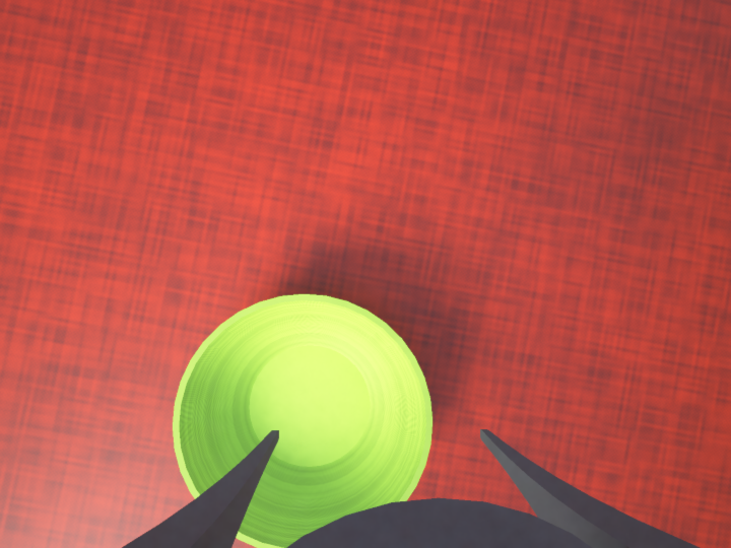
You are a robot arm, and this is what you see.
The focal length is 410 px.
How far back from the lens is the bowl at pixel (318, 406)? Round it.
23 cm

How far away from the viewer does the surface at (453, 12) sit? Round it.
24 cm

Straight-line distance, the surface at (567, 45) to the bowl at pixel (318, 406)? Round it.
25 cm

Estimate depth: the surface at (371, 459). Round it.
22 cm

